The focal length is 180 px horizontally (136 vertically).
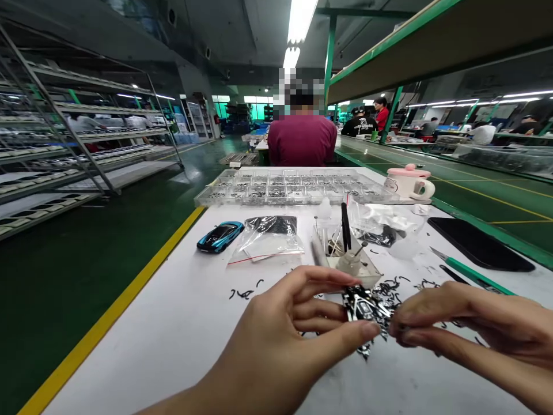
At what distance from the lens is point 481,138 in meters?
4.181

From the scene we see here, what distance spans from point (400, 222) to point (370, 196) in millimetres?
162

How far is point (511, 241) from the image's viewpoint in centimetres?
32.8

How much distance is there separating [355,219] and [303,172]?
0.416 meters

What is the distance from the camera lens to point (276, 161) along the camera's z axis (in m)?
1.216

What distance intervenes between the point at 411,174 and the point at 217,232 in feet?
1.709

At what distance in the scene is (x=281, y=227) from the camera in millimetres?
356

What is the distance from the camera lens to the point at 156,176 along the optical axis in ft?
10.030

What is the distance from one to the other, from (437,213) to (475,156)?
3.564 ft

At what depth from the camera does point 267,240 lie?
0.327 m

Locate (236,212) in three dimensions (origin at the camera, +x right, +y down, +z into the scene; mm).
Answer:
(-94, 16, 442)

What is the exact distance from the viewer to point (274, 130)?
1.073 metres

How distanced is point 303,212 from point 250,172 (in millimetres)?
368

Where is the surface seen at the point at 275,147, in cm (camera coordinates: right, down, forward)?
(-0.3, -49.1, 113.4)

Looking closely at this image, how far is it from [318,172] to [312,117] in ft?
2.104

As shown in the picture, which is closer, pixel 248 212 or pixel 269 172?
pixel 248 212

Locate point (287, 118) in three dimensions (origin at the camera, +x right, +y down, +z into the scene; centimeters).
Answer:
(6.6, -68.8, 106.5)

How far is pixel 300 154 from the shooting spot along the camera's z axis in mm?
1067

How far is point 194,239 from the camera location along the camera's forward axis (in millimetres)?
348
